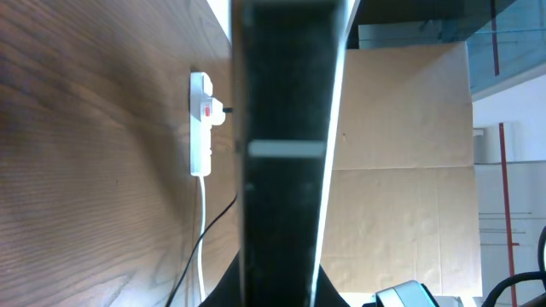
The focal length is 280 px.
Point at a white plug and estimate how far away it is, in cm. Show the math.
Position in the image: (207, 115)
Endpoints: (207, 75), (207, 175)
Size in the image = 175 - 75 = 100 px
Actual size ≈ 20.3 cm
Depth = focal length × actual size / size in the image = 280 × 20.3 / 100 = 56.8 cm
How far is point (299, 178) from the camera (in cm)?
5.0
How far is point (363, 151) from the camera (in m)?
0.931
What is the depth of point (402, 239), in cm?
91.2
